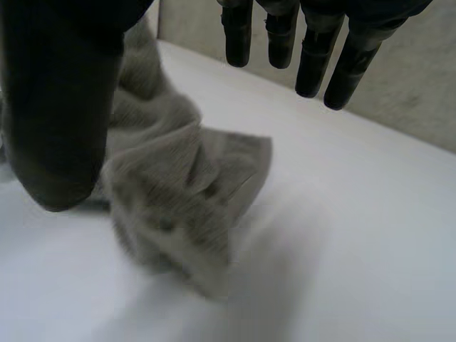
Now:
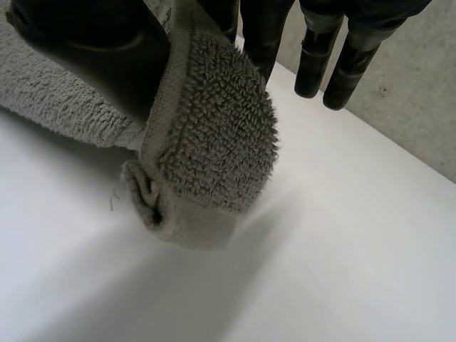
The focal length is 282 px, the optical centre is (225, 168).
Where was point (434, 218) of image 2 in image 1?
out of view
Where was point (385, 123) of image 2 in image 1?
[422, 130]
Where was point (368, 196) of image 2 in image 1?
[431, 213]
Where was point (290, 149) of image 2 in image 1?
[342, 182]
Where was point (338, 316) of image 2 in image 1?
out of view
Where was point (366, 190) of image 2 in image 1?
[427, 207]
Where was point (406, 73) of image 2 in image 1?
[433, 80]
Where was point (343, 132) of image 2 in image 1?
[383, 149]
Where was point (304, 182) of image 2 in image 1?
[366, 213]
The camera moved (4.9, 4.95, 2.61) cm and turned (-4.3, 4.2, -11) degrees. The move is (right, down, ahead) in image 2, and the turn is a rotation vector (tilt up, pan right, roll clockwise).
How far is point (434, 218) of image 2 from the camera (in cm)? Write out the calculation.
In image 1: out of view, so can't triangulate
Depth ≈ 45.1 cm
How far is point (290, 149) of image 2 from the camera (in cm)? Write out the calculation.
In image 1: (342, 182)
Lens distortion: small
Without the rotation = (342, 182) rotated by (4.3, -4.2, 11) degrees = (316, 180)
Disparity in y = 180 − 149 = 31 px
Pixels from centre = 180 − 168 = 12 px
Depth = (focal length × move down − pixels from centre × move ahead) / disparity = (282 × 4.95 − 12 × 2.61) / 31 = (1395.9 − 31.32) / 31 = 1364.58 / 31 = 44.0 cm
